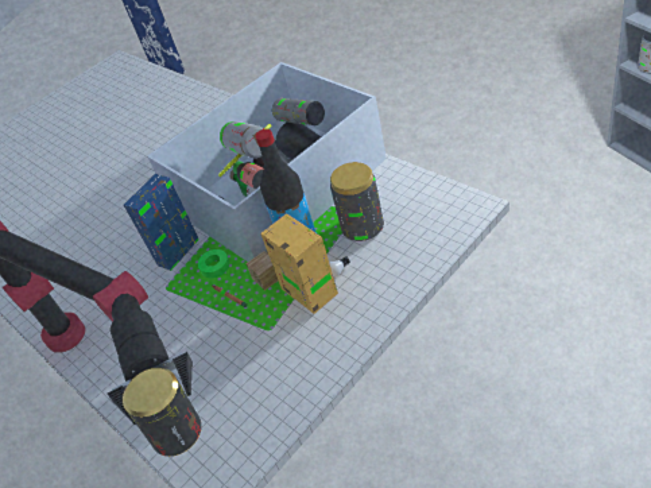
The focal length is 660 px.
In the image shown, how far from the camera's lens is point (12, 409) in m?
2.11

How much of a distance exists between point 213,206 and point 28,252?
1.151 feet

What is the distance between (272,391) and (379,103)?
193.9 cm

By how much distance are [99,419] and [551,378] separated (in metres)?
1.32

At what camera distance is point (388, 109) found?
9.196 ft

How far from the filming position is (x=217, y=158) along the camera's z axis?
1.54 metres

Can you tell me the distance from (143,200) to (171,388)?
52.2 cm

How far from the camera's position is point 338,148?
137.1 centimetres

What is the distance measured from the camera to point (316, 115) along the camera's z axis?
142.7 cm

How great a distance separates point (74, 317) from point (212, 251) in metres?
0.30

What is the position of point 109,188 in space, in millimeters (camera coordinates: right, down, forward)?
(-535, -140, 1642)

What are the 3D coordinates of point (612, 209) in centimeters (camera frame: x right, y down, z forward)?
(94.1, -11.4, 217.9)

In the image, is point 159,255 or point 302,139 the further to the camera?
point 302,139

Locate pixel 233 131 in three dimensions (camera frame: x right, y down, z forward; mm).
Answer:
(-190, -234, 1369)

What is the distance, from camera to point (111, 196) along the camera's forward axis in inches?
63.68

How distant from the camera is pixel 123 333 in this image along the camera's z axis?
38.80 inches

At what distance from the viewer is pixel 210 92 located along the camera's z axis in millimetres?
1859

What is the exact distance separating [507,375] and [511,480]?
0.30 meters

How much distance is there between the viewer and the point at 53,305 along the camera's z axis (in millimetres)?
1249
